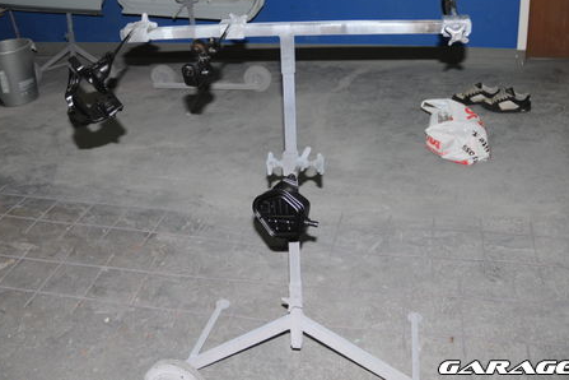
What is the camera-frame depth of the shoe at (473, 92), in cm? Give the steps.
Edges: (452, 95), (499, 91)
True size across the view ~ 29.5 cm
Size in pixels = sqrt((499 - 452)**2 + (95 - 91)**2) = 47 px
Focal length ~ 610 px
Depth = focal length * true size / size in pixels = 610 * 29.5 / 47 = 382.9 cm
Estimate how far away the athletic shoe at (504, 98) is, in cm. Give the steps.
Edges: (484, 101), (531, 101)
True size across the view ~ 28.5 cm
Size in pixels = 531 - 484 = 47 px
Depth = focal length * true size / size in pixels = 610 * 28.5 / 47 = 369.9 cm
